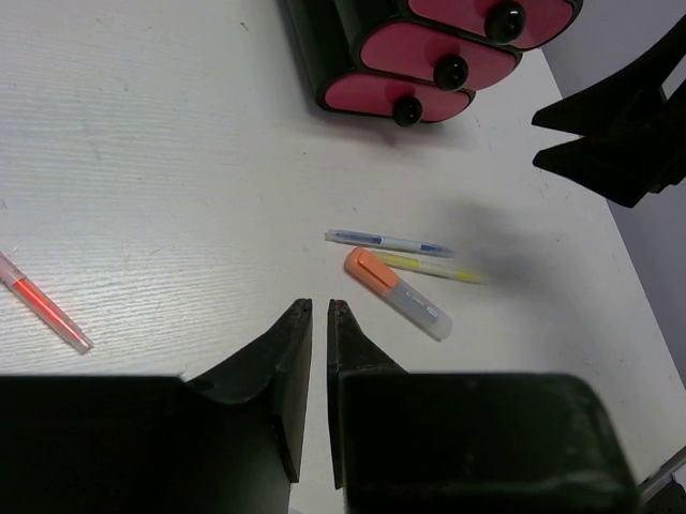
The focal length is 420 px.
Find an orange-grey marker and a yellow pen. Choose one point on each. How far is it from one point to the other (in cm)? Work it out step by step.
Orange-grey marker: pixel (362, 265), depth ≈ 35.0 cm
Yellow pen: pixel (397, 261), depth ≈ 38.4 cm
Offset across the image ≈ 3.4 cm
Depth offset = 38.4 − 35.0 = 3.4 cm
Total distance = √(offset across the image² + depth offset²) = √(3.4² + 3.4²) = 4.8 cm
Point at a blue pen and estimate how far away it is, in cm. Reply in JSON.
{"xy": [339, 236], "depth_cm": 36.2}
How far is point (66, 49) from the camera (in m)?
0.292
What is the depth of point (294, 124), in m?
0.380
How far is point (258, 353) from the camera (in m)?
0.093
